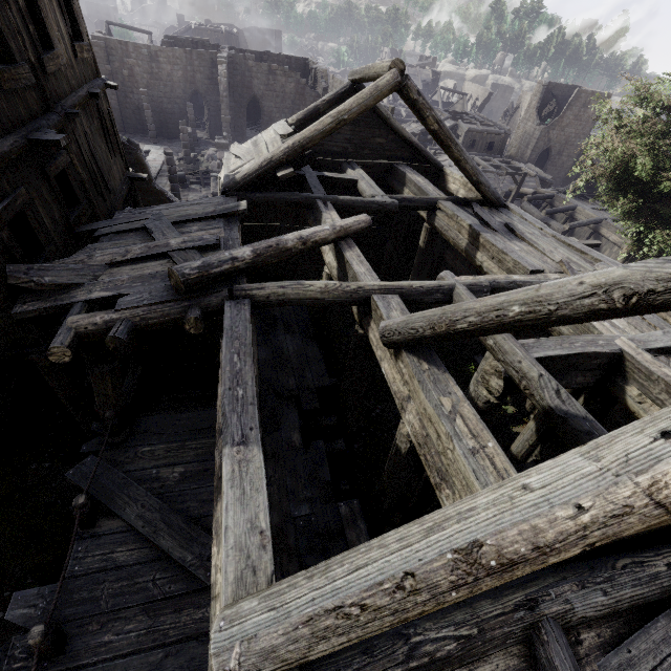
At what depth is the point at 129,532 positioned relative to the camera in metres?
5.39

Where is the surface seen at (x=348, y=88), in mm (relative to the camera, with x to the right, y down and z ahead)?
(468, -8808, 11969)

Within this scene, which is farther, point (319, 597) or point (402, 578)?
point (319, 597)

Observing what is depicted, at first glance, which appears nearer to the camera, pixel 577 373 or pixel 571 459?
pixel 571 459

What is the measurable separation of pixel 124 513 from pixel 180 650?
219 cm

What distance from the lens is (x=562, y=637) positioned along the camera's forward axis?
2551mm

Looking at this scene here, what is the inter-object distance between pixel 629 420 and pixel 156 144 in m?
37.9

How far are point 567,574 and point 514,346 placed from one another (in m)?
3.01

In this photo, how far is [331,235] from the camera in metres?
7.12

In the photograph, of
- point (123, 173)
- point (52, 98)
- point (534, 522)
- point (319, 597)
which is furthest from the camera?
point (123, 173)

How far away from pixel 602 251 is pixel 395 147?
17.0m

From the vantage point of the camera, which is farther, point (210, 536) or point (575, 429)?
point (210, 536)

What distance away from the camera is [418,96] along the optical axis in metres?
8.48

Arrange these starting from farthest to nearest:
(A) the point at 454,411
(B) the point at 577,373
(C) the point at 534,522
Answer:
(B) the point at 577,373, (A) the point at 454,411, (C) the point at 534,522

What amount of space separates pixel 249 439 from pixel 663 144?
18932 millimetres

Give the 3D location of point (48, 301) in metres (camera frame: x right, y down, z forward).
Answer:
(-4.65, -0.55, 5.45)

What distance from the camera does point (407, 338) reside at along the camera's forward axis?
15.1 ft

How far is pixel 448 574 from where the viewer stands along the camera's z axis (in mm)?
1817

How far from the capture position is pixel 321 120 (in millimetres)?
8375

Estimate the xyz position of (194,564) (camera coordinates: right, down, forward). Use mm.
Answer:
(-2105, 3419, 5008)

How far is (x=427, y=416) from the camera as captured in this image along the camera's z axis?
4.27 m

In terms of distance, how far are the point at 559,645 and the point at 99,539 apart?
6.12m

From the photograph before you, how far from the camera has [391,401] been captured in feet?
37.1
